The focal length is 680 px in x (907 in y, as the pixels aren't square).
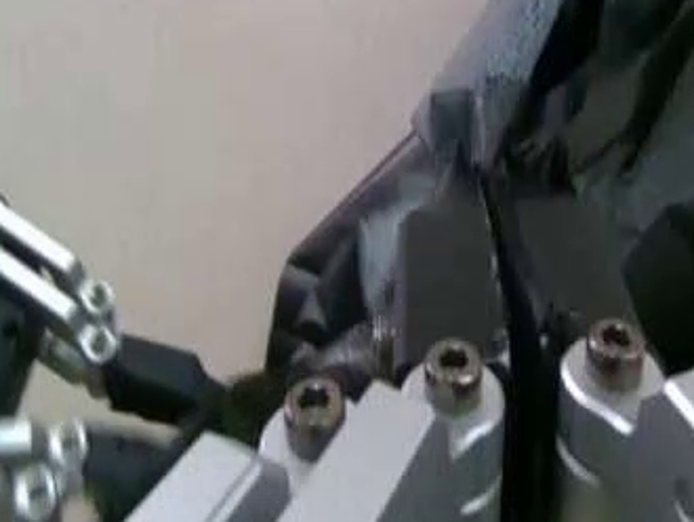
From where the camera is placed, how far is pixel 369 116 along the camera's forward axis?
349mm

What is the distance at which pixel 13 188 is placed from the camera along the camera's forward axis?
1.557 feet

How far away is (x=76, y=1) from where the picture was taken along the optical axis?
43.3cm

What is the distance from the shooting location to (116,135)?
1.407ft

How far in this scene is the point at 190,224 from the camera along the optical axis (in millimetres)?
409

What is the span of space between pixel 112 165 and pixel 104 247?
0.129 ft

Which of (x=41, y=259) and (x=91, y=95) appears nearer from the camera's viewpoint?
(x=41, y=259)

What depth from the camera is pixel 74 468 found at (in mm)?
217

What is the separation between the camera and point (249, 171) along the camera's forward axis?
387mm

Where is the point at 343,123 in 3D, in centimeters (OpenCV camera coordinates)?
(-0.2, -5.4, 35.7)

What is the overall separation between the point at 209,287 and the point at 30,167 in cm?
15.1

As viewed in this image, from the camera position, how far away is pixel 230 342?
0.40m

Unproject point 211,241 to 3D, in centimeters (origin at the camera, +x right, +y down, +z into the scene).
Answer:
(-7.7, -0.9, 40.3)

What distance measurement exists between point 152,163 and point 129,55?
0.167 ft

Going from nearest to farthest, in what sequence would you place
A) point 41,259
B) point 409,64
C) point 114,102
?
point 41,259 → point 409,64 → point 114,102

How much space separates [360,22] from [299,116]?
0.168ft

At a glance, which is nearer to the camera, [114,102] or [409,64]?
[409,64]

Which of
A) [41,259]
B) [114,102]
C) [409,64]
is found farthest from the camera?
[114,102]

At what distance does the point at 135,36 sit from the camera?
1.360 ft

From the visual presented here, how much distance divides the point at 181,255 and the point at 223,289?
0.106ft

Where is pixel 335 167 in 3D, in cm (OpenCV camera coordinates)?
(-0.6, -3.7, 36.1)

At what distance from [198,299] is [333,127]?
0.383ft
